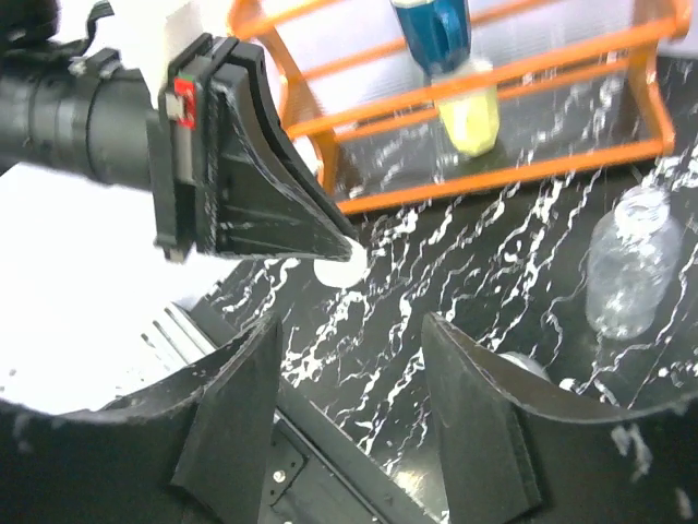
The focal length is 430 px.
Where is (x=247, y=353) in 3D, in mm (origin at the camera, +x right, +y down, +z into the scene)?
(-26, 21, 106)

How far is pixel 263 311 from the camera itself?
0.677m

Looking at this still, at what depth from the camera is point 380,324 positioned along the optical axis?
0.583 meters

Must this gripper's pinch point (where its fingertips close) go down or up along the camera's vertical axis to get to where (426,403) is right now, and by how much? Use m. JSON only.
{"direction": "down", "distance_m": 0.143}

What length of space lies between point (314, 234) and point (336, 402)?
0.369m

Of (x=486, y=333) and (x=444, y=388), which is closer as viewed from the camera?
(x=444, y=388)

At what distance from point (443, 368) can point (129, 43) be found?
0.517 feet

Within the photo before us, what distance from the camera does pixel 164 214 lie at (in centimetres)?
20.2

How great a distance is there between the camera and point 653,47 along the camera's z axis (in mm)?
521

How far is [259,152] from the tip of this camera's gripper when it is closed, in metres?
0.098

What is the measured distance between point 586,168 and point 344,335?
1.314 ft

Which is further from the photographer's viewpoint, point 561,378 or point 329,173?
point 329,173

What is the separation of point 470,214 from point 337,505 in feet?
1.362

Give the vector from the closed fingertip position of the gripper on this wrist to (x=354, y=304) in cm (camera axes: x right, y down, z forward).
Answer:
(0.4, 3.4, 46.6)

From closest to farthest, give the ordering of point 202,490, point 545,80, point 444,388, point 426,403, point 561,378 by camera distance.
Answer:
point 202,490 < point 444,388 < point 561,378 < point 426,403 < point 545,80

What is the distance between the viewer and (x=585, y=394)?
17.51 inches

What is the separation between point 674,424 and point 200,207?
8.18 inches

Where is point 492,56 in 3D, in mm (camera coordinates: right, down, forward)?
(176, -266, 537)

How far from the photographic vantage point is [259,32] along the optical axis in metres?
0.522

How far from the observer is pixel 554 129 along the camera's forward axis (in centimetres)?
62.5

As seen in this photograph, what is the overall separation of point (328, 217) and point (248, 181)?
0.173 feet

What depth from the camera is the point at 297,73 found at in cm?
66.1

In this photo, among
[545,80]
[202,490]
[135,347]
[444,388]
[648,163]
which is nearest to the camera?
[202,490]

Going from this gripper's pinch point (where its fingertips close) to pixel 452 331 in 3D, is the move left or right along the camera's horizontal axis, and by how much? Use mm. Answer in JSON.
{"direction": "right", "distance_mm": 30}

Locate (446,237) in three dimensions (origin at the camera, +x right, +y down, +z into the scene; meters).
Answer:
(0.133, -0.042, 0.609)

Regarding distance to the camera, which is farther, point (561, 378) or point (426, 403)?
point (426, 403)

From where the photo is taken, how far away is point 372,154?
2.465 ft
